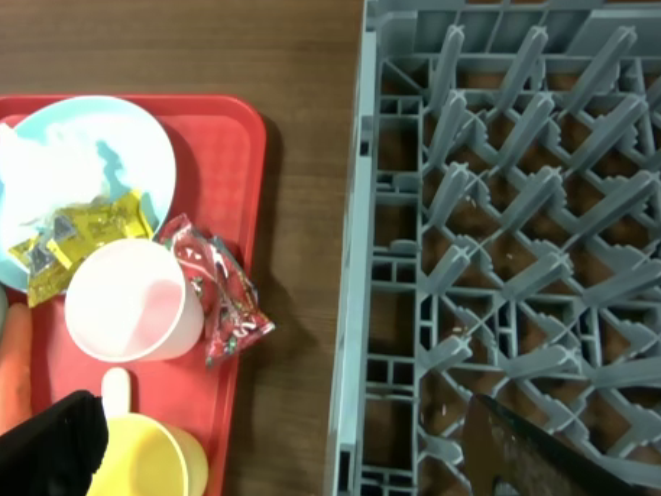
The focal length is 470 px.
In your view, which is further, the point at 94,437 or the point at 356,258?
the point at 356,258

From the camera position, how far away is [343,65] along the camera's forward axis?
16.96 inches

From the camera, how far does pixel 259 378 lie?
1.111 feet

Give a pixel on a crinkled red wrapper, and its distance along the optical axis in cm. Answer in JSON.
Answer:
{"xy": [219, 295], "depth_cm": 31.9}

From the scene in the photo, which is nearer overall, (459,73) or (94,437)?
(94,437)

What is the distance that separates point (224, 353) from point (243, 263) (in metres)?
0.073

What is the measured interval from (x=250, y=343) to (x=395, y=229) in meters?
0.140

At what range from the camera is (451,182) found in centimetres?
30.1

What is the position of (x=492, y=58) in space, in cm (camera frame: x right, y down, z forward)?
(13.4, -15.9, 40.7)

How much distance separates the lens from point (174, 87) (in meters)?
0.429

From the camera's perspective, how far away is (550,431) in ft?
1.002

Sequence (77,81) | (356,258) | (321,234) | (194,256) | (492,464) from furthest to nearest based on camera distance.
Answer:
(77,81) > (321,234) > (194,256) > (356,258) > (492,464)

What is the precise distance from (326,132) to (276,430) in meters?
0.244

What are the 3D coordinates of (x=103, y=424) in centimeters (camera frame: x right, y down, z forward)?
(-4.7, 3.6, 9.2)

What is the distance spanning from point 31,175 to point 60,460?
40.8 cm

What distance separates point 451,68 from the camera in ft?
1.178

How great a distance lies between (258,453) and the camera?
0.322m

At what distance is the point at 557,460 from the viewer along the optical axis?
2.75 inches
